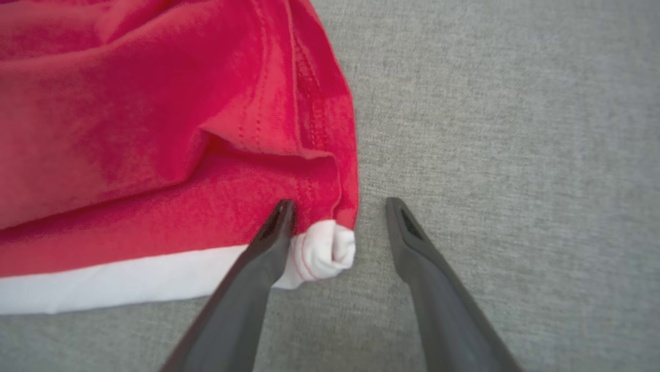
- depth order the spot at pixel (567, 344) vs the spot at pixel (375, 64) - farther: The spot at pixel (375, 64).
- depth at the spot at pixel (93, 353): 95 millimeters.
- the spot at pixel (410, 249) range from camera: 79 millimeters.
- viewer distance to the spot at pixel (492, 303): 84 millimeters.
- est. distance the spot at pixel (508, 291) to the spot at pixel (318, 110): 93 millimeters.
